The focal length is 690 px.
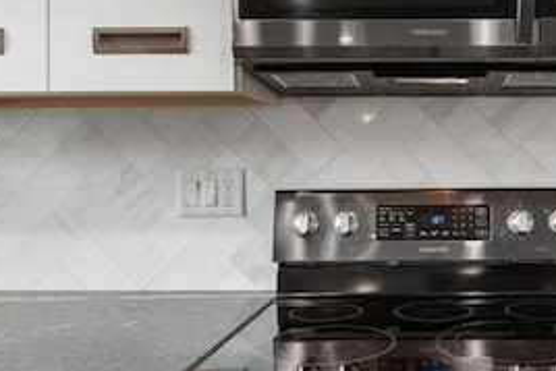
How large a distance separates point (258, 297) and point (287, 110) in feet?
1.51

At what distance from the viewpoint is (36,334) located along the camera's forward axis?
143 cm

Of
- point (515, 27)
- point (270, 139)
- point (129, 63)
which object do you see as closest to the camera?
point (515, 27)

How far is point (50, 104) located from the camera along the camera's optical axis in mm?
1790

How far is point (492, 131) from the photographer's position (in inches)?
63.8

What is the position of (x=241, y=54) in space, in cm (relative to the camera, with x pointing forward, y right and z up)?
(138, -6, 26)

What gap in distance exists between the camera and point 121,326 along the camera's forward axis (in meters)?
1.48

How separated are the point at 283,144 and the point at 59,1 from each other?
573 mm

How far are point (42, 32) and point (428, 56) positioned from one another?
30.7 inches

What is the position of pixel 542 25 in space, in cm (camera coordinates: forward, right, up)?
(123, 50, 30)

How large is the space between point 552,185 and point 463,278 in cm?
33

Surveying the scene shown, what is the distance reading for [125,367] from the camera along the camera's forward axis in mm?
1185

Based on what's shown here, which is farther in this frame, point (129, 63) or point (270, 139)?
point (270, 139)

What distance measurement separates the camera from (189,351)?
4.16ft

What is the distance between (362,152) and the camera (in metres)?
1.69

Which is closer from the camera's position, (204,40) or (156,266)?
(204,40)

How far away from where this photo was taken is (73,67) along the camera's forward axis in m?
1.49

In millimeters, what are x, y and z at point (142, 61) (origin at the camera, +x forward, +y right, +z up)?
(1465, -262, 252)

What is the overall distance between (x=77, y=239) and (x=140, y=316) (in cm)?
36

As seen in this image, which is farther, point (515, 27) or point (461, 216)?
point (461, 216)

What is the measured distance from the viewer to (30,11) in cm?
150

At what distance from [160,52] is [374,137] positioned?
539 mm

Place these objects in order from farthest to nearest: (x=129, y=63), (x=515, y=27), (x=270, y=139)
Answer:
(x=270, y=139) → (x=129, y=63) → (x=515, y=27)
